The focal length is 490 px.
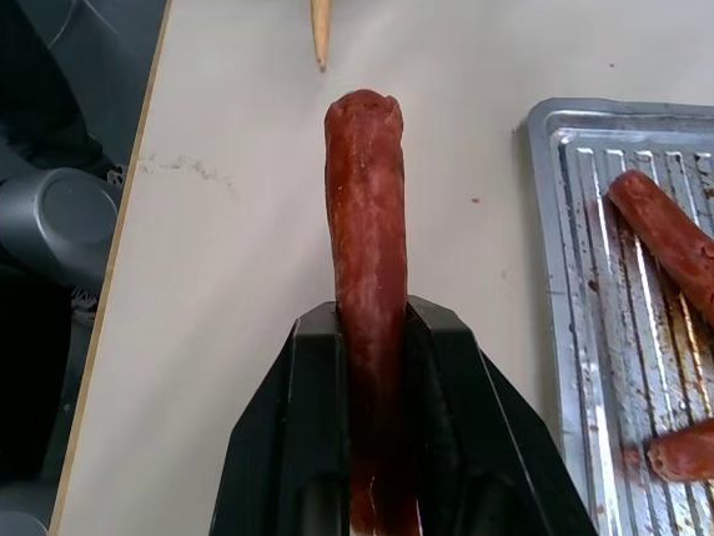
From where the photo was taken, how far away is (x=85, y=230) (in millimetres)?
376

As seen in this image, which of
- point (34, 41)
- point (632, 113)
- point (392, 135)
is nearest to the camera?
point (392, 135)

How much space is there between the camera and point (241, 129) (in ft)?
0.796

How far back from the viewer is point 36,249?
354 mm

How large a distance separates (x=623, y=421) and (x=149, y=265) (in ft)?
0.633

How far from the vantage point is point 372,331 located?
0.272 feet

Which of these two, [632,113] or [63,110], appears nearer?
[632,113]

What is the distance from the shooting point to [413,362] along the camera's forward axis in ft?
0.265

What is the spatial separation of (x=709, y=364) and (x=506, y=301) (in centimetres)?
7.6

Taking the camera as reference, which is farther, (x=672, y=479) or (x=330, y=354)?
(x=672, y=479)

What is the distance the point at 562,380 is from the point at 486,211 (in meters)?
0.082

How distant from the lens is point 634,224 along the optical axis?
19.9cm

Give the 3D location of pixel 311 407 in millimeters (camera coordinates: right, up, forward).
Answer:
(-6, -18, 63)

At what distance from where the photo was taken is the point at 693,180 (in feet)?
0.705

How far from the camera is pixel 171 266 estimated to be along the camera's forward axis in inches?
8.06

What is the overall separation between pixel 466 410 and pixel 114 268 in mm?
182

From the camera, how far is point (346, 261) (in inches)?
3.41

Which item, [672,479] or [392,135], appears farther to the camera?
[672,479]

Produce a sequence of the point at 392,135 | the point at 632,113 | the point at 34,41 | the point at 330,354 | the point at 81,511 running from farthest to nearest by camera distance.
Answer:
the point at 34,41, the point at 632,113, the point at 81,511, the point at 392,135, the point at 330,354

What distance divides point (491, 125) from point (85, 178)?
0.320 metres

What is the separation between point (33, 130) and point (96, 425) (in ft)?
3.188

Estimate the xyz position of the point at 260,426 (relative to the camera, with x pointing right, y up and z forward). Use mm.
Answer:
(-13, -21, 64)

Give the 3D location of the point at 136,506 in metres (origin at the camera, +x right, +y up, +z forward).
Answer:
(-0.075, -0.081, 0.164)
